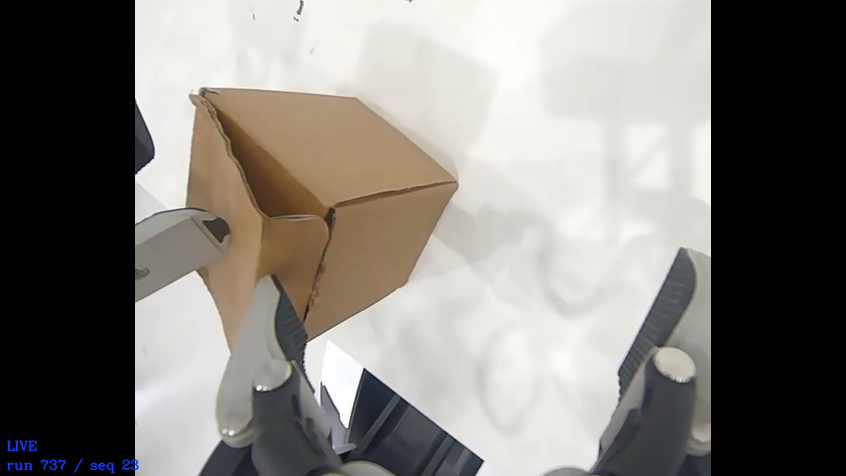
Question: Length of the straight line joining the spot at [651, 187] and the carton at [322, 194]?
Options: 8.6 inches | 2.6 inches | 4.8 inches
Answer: 4.8 inches

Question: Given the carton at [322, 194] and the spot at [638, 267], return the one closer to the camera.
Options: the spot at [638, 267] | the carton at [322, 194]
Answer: the carton at [322, 194]

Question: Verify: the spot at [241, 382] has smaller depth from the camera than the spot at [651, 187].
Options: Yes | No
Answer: Yes

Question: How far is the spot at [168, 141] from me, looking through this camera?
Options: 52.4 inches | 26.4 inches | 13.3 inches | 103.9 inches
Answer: 13.3 inches

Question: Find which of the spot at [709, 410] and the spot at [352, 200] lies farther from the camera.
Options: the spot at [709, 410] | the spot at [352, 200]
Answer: the spot at [352, 200]

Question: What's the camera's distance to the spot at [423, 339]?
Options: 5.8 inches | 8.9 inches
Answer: 8.9 inches

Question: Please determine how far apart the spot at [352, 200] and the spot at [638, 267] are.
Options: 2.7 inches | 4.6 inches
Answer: 4.6 inches

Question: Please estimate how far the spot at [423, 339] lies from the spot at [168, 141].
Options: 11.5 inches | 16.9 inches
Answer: 11.5 inches

